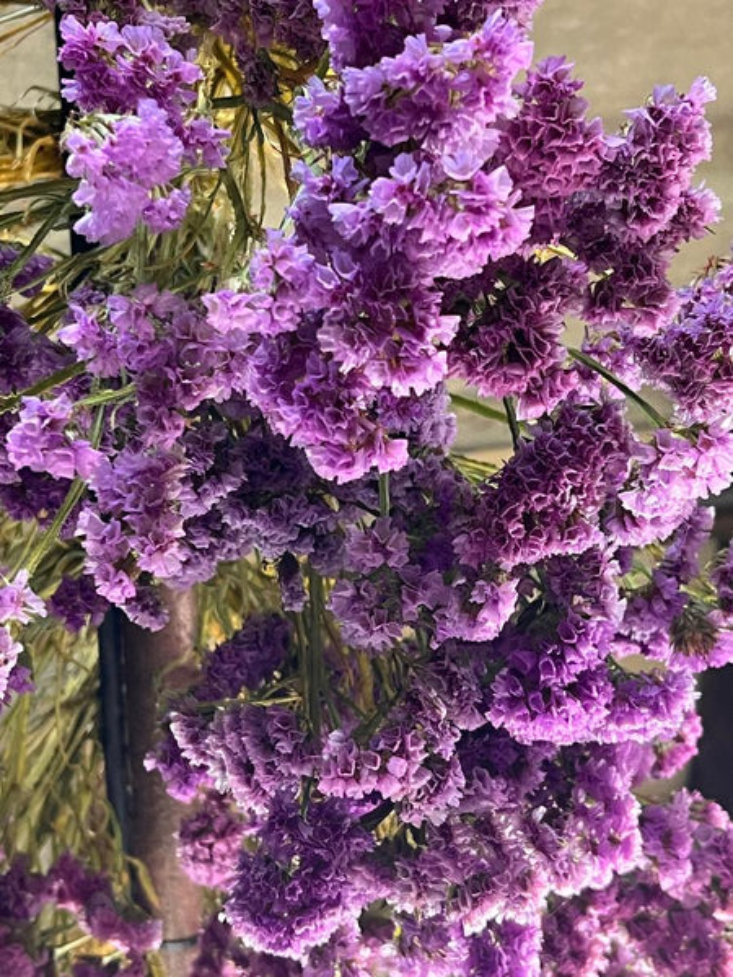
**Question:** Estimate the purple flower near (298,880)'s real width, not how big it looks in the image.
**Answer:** 47 mm.

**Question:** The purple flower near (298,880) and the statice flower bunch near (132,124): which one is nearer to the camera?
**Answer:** The statice flower bunch.

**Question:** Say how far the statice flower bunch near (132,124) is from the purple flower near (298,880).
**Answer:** 297 mm.

